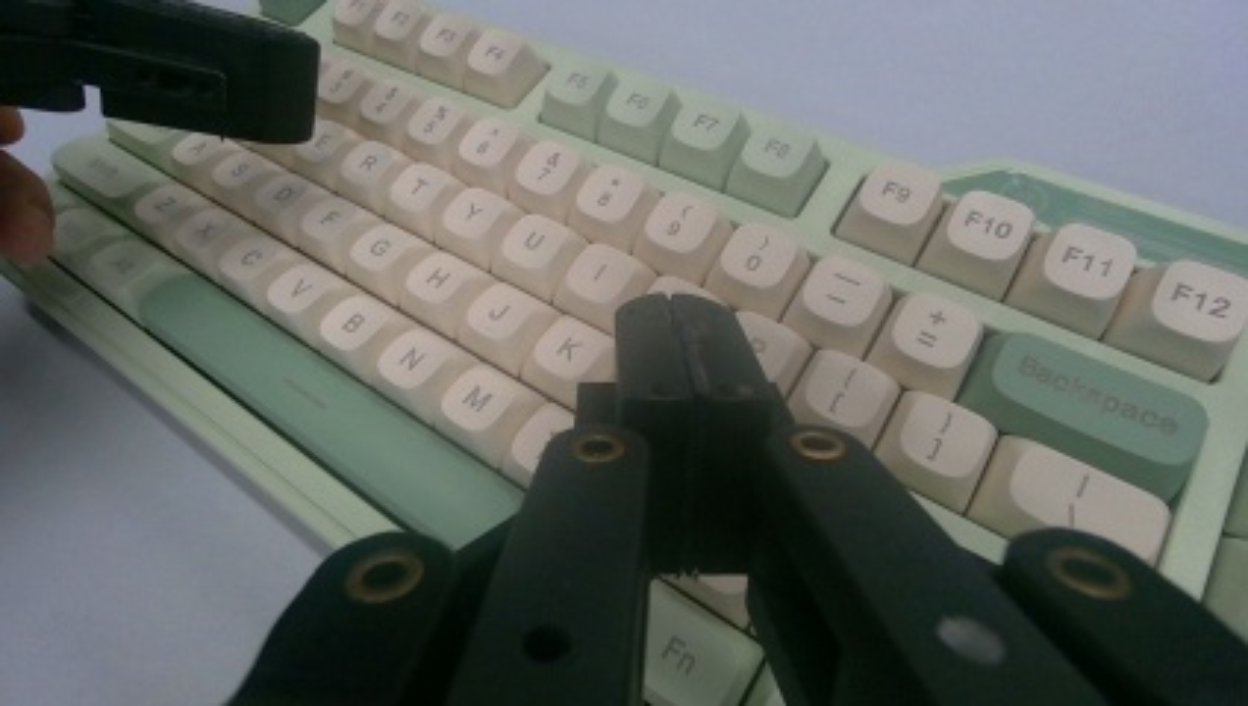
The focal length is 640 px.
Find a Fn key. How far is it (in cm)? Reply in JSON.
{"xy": [681, 648], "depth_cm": 10.4}
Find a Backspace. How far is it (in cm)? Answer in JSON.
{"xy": [1096, 398], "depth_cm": 11.1}
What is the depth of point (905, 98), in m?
0.203
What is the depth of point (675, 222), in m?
0.141
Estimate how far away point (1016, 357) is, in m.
0.116
